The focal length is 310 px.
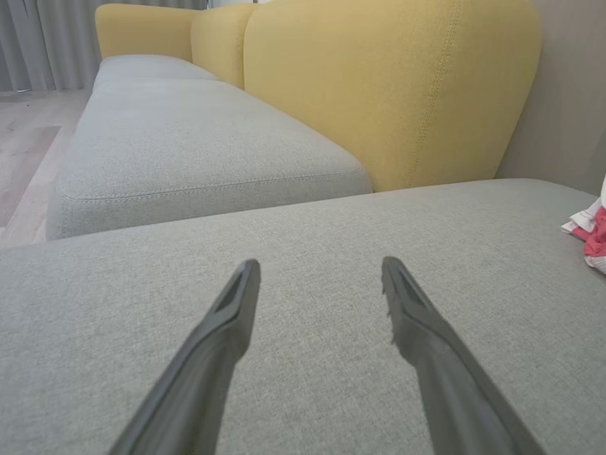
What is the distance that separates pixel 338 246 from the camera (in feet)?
0.909

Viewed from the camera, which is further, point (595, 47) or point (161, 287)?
point (595, 47)

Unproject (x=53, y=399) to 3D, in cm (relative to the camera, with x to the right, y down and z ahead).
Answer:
(-12.3, 8.4, 14.8)

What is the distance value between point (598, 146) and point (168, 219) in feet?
2.636

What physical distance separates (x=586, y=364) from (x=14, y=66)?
3.892 m

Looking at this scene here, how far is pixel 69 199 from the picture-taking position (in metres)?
0.440

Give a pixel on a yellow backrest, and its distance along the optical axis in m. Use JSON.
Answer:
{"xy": [389, 82], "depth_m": 0.615}

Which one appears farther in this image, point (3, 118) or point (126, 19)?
point (126, 19)

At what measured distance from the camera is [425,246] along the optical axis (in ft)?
0.927

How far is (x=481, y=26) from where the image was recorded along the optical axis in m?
0.507

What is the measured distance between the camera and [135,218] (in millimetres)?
450

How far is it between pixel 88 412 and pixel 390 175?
62.3 centimetres

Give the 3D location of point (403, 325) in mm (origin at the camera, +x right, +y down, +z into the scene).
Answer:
(27, 26, 80)

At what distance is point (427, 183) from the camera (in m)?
0.637

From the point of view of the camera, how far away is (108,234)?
1.009ft

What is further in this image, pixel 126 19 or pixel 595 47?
pixel 126 19

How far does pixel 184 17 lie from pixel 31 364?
2.736 meters

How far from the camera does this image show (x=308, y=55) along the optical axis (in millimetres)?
878
